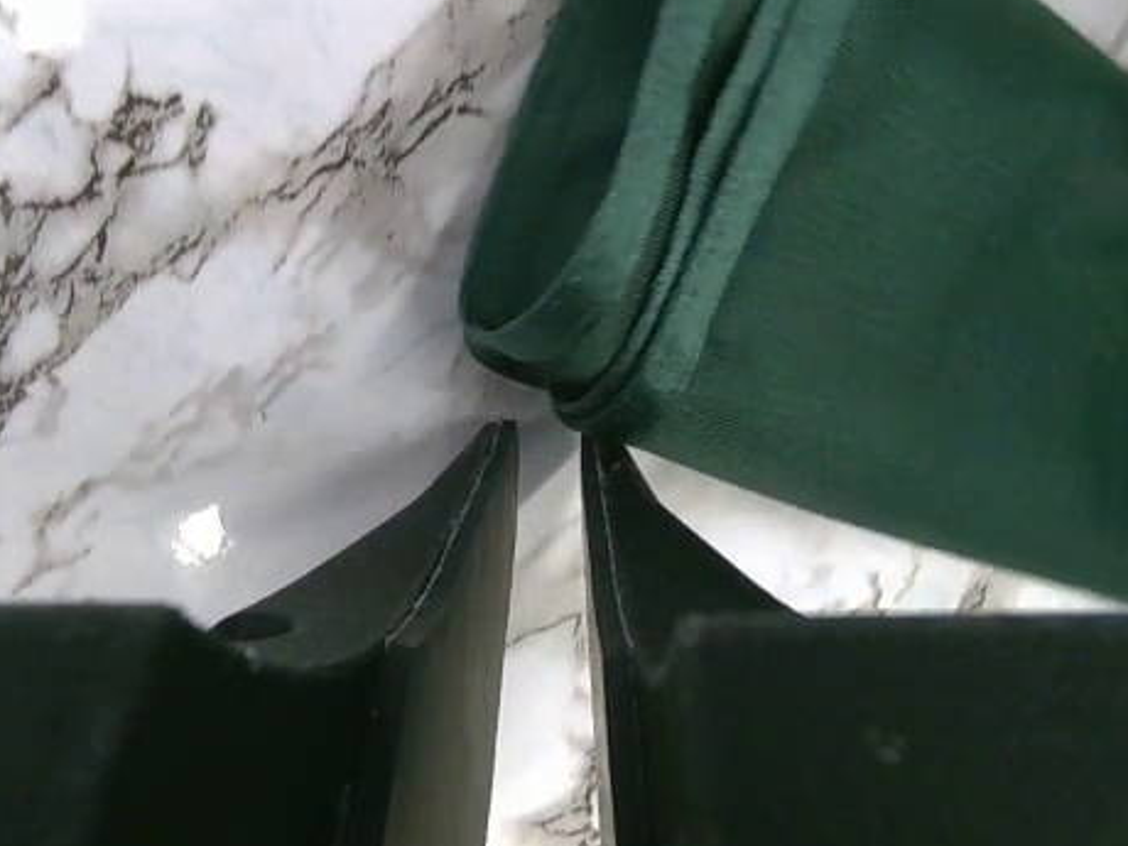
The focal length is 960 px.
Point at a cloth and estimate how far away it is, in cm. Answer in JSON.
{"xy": [839, 239], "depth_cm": 14.3}
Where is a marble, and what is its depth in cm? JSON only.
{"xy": [175, 8], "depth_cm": 11.6}
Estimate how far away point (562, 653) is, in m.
0.172
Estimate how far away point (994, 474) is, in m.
0.170
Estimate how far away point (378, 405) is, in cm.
14.3
